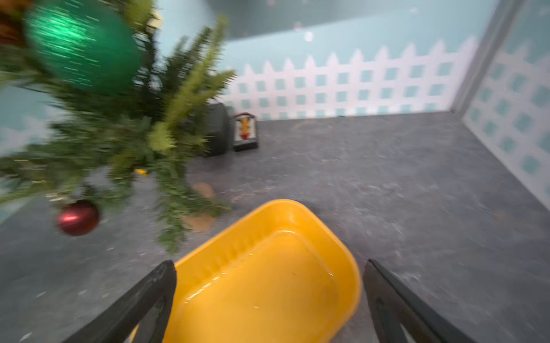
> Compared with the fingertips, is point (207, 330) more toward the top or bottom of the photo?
bottom
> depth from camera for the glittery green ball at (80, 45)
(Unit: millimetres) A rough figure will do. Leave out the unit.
120
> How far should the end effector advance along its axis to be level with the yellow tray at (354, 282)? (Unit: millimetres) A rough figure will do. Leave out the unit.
77
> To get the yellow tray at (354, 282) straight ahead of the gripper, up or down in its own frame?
down
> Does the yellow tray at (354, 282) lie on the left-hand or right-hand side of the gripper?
right
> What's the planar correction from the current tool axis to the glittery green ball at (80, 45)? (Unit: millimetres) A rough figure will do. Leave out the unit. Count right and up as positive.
[-120, 98]
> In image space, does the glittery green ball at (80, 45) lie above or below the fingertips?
above
